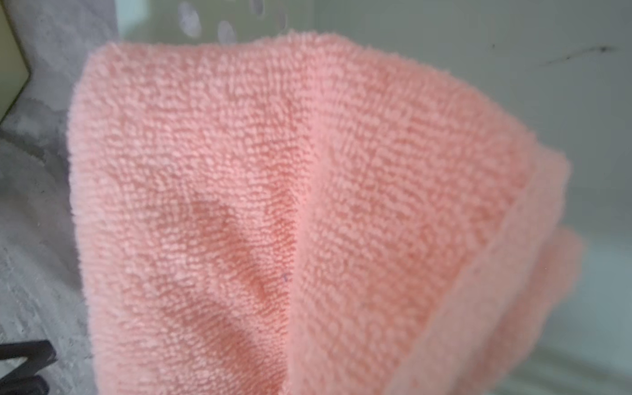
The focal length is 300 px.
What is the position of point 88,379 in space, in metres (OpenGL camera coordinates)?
(-0.230, -0.174, -0.306)

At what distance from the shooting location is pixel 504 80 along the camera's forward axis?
118 millimetres

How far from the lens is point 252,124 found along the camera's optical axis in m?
0.069

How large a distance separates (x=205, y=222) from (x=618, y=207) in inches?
5.59

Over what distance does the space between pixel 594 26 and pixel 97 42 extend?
0.279 m

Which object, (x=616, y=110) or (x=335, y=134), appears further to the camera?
(x=616, y=110)

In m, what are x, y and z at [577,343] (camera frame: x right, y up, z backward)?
(0.108, -0.057, -0.116)

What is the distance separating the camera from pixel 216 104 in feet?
0.225

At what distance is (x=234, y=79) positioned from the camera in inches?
2.71

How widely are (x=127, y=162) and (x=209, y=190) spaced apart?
0.059 ft

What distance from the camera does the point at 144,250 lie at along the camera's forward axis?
0.073 m

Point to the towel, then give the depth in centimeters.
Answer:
[292, 236], 7.9 centimeters

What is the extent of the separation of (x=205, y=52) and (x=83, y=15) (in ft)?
0.743

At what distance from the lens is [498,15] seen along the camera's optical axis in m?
0.117

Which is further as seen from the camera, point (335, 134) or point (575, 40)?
point (575, 40)

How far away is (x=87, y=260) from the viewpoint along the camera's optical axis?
75 mm

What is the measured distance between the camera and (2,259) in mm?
352

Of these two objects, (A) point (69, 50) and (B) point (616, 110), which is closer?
(B) point (616, 110)
